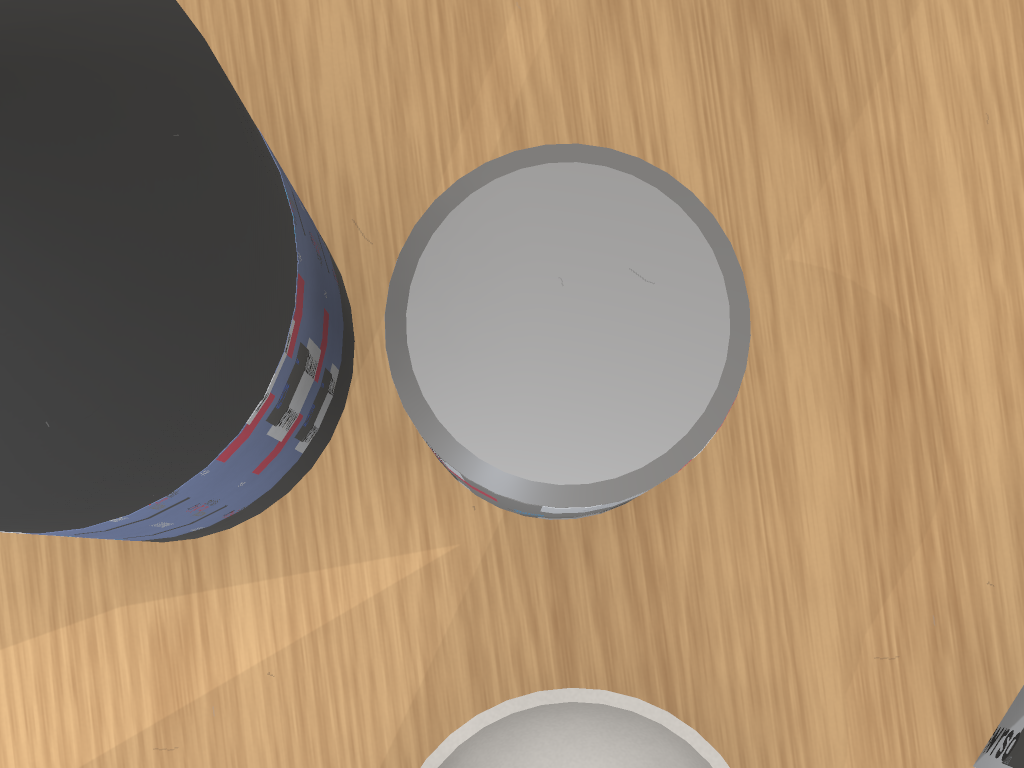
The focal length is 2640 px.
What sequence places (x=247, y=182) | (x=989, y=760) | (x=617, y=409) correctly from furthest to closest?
(x=989, y=760), (x=617, y=409), (x=247, y=182)

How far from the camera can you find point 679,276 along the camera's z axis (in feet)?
1.55

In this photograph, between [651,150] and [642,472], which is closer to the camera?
[642,472]

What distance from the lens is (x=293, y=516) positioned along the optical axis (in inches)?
23.27

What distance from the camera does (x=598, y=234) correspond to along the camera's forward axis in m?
0.47

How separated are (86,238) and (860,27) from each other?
30.5cm

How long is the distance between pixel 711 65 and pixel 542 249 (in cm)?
14.0

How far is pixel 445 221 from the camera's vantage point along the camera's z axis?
0.47 m

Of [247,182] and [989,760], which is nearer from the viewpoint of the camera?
[247,182]

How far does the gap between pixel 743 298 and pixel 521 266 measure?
0.04 metres

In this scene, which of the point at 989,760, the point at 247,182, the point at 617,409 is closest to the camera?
the point at 247,182

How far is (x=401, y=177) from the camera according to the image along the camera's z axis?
596 mm

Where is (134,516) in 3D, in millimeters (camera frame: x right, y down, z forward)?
(-63, 22, 443)

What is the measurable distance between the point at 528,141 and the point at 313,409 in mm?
103

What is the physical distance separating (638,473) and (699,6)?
165 mm

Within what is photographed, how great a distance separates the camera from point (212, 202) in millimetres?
354

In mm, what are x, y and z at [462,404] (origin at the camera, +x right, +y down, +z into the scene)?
(-9, 4, 470)

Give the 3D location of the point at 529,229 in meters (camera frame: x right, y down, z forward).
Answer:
(0.003, -0.028, 0.473)

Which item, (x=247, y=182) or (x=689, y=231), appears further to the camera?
(x=689, y=231)

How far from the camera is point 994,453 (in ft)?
1.94

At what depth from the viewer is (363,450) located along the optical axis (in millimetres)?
592

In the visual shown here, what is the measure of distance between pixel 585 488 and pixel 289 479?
0.12 m

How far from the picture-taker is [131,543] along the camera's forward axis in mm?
591
